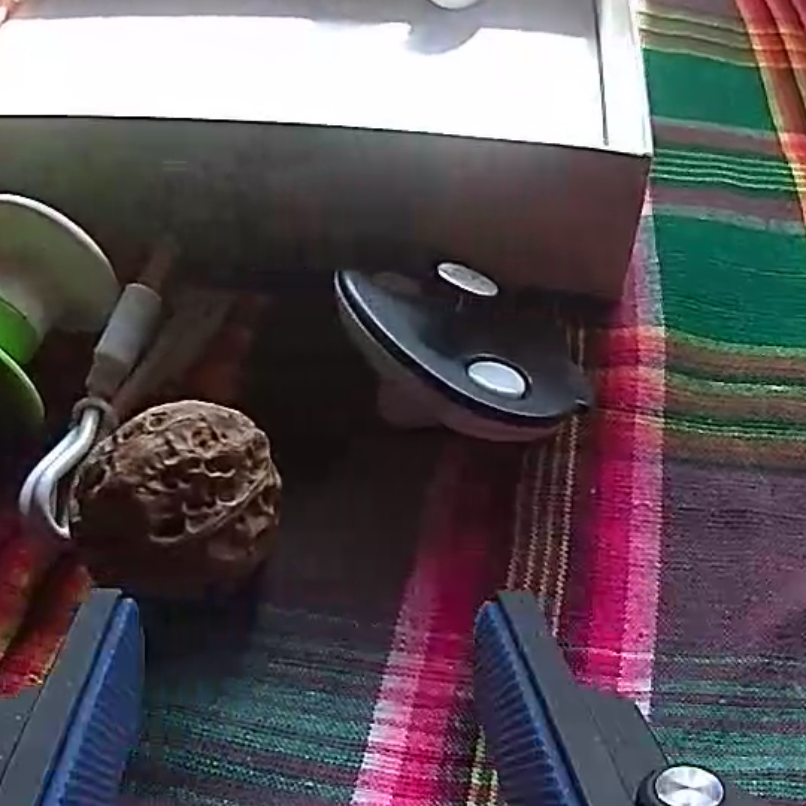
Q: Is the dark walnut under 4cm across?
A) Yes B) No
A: A)
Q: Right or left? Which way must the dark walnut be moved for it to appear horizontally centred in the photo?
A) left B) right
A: B)
